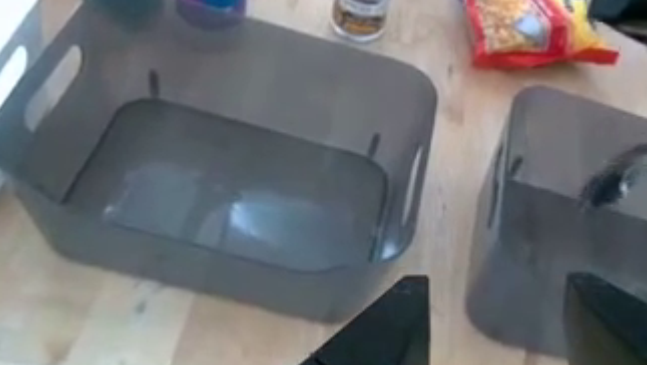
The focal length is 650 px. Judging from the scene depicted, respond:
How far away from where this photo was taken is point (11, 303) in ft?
1.119

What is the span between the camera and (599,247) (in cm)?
40.6

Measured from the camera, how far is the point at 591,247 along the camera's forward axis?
40.6cm

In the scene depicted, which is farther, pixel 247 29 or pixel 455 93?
pixel 455 93

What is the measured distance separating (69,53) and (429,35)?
0.271m

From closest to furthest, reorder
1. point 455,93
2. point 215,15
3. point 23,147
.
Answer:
point 23,147 < point 215,15 < point 455,93

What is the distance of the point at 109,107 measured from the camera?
1.309 ft

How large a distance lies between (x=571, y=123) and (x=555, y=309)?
0.124m

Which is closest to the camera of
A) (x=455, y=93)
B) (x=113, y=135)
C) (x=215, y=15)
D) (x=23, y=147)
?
(x=23, y=147)

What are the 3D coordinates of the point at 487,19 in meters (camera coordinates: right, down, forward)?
(0.128, -0.127, 0.490)

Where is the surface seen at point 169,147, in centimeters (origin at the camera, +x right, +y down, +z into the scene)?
(-8.9, -2.1, 40.6)

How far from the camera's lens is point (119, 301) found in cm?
34.8

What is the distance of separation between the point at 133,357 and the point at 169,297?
0.035 meters

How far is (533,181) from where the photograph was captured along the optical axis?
0.428m

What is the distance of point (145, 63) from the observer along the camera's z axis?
40.1 cm

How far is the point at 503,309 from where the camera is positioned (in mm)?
345

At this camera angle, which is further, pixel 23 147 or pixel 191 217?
pixel 191 217

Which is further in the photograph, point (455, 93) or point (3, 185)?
point (455, 93)

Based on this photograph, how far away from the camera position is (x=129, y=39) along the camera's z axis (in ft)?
1.265

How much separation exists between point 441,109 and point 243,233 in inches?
6.92

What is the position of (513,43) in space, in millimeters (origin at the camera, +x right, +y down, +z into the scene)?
(146, -107, 480)

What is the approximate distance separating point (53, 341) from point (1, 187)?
0.317 feet

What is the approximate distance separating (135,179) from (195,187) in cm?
3.3
